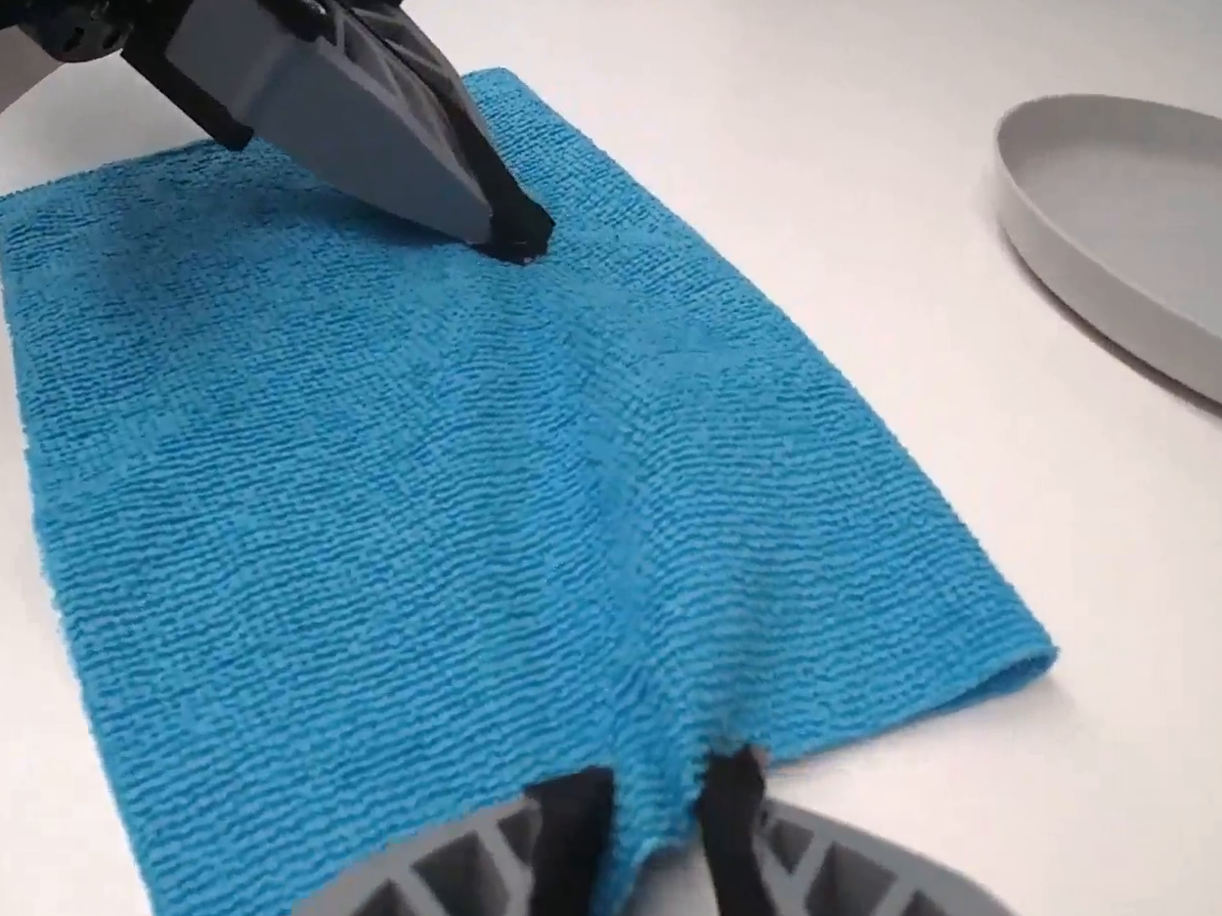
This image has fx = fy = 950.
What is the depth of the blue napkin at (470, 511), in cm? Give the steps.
Real span ≈ 14.6 cm
Opposite edges: (64, 632), (859, 397)
Apparent span = √((859 - 64)² + (632 - 397)²) = 829 px
Depth = focal length · real span / apparent span = 950 · 14.6 / 829 = 16.7 cm
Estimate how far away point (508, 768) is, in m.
0.127
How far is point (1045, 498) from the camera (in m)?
0.191
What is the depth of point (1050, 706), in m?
0.153
